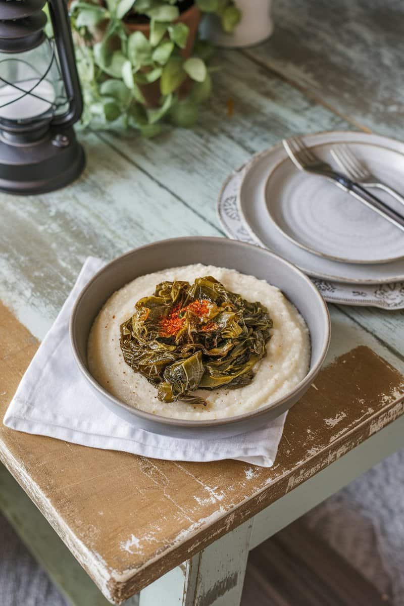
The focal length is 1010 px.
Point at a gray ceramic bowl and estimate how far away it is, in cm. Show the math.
Location: (206, 257)
Edge pixels: (71, 322), (327, 320)
Size in pixels = sqrt((327 - 71)^2 + (322 - 320)^2) = 256 px
Physical size ≈ 20.8 cm
Distance = focal length * physical size / size in pixels = 1010 * 20.8 / 256 = 82.1 cm
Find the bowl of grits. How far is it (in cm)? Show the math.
Location: (199, 337)
Edge pixels: (71, 337), (330, 335)
Size in pixels = sqrt((330 - 71)^2 + (337 - 335)^2) = 259 px
Physical size ≈ 19.8 cm
Distance = focal length * physical size / size in pixels = 1010 * 19.8 / 259 = 77.2 cm
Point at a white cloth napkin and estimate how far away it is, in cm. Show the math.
Location: (96, 424)
Edge pixels: (25, 373), (270, 465)
Size in pixels = sqrt((270 - 25)^2 + (465 - 373)^2) = 262 px
Physical size ≈ 20.0 cm
Distance = focal length * physical size / size in pixels = 1010 * 20.0 / 262 = 77.1 cm
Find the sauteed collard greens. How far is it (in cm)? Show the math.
Location: (195, 339)
Edge pixels: (121, 345), (269, 331)
Size in pixels = sqrt((269 - 121)^2 + (345 - 331)^2) = 149 px
Physical size ≈ 11.2 cm
Distance = focal length * physical size / size in pixels = 1010 * 11.2 / 149 = 75.9 cm
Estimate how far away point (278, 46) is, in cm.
126.7
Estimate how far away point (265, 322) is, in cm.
78.9
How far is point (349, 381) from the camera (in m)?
0.823
